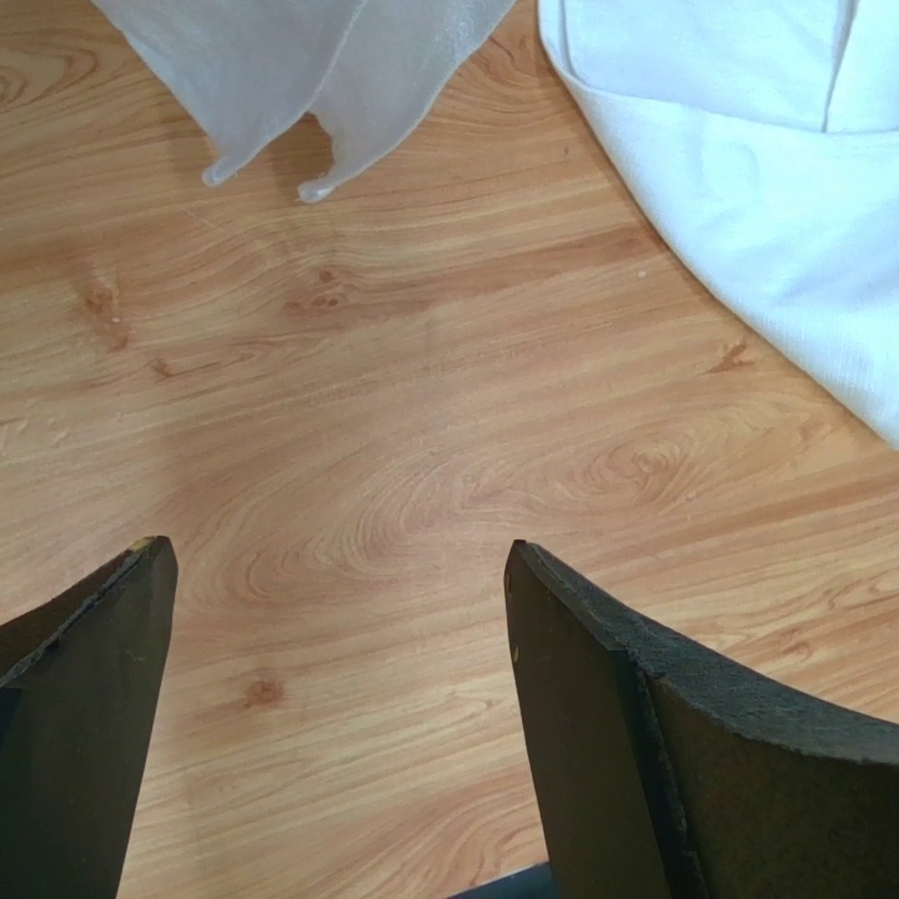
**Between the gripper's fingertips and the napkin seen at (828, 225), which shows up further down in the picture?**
the gripper's fingertips

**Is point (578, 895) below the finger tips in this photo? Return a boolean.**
true

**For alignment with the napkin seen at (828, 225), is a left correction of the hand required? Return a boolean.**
false

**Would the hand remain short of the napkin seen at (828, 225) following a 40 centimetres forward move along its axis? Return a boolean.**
false

